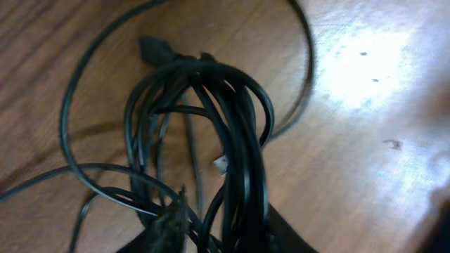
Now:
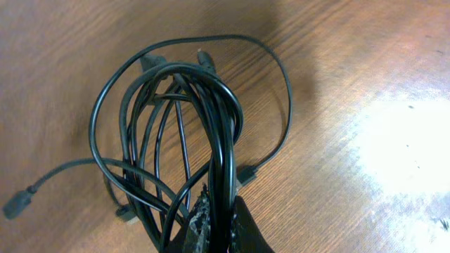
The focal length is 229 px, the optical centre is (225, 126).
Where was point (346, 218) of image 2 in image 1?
[292, 162]
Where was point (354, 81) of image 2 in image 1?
out of view
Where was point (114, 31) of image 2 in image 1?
out of view
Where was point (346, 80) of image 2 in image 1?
out of view
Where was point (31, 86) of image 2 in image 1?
out of view
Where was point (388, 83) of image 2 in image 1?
out of view
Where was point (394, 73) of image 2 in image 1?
out of view
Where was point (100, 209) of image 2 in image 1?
out of view
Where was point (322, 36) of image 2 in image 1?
out of view
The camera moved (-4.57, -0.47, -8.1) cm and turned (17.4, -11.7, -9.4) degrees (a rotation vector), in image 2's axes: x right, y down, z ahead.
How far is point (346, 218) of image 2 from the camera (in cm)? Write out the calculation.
In image 1: (292, 162)
Lens distortion: small
Corrected for the turn = (292, 162) rotated by (-17.4, 11.7, 9.4) degrees = (344, 264)
Shift in y = 264 − 218 = 46 px
Pixels from centre = 264 − 126 = 138 px
Depth = (focal length × move down − pixels from centre × move ahead) ÷ shift = (229 × (-0.47) − 138 × (-8.1)) ÷ 46 = (-107.63 − (-1117.8)) ÷ 46 = 1010.17 ÷ 46 = 22.0 cm
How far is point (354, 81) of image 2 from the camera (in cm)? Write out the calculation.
In image 1: out of view, so can't triangulate
Depth ≈ 24.9 cm
